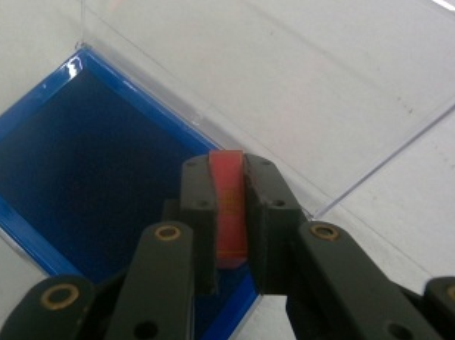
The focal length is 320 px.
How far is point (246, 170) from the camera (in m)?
0.10
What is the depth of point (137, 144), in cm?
13.9
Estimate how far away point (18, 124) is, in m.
0.14
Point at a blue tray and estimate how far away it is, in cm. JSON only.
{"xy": [65, 172], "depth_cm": 13.3}
